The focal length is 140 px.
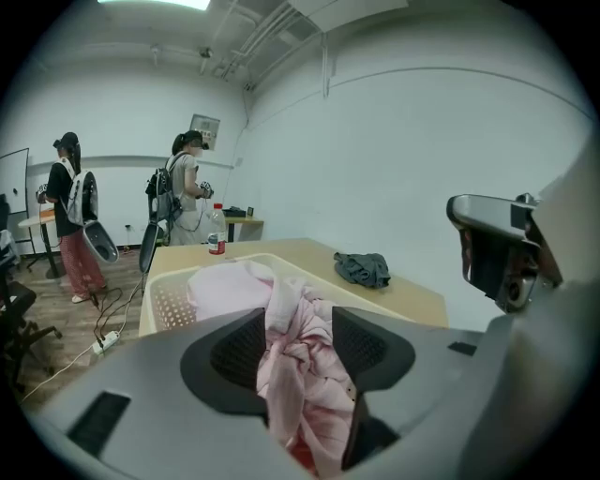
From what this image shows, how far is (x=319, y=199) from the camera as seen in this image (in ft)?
3.749

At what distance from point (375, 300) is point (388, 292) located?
0.116 meters

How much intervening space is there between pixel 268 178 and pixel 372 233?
1.383 metres

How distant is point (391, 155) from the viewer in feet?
2.334

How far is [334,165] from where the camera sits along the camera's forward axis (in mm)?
1017

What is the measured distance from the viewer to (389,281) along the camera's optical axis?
0.627 m

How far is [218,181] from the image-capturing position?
2275 mm

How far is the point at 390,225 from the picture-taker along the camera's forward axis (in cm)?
76.6

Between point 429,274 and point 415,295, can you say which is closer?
point 415,295

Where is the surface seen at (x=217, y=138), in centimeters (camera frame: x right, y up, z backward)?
(-141.4, 173.0, -194.2)

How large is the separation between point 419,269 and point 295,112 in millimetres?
1821

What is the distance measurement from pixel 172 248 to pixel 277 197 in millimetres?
1195

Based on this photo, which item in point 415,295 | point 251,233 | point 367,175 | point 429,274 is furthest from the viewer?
point 251,233

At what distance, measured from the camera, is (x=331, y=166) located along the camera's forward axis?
1.035 metres

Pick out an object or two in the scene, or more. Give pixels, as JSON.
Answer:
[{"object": "pink cloth", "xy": [281, 319]}]

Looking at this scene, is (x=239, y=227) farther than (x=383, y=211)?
Yes

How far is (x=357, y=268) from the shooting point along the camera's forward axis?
54.4 cm

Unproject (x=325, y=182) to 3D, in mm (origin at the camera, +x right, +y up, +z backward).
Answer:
(213, 451, -1084)
